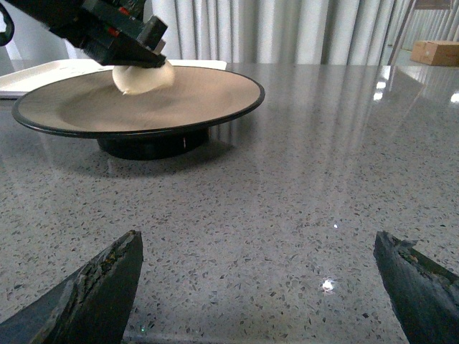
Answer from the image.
Question: How much more must the gripper move forward for its fingers to be level with the tan plate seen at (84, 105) (m)? Number only.
Answer: 0.212

Question: Is the tan plate left or right of the robot hand?
Answer: left

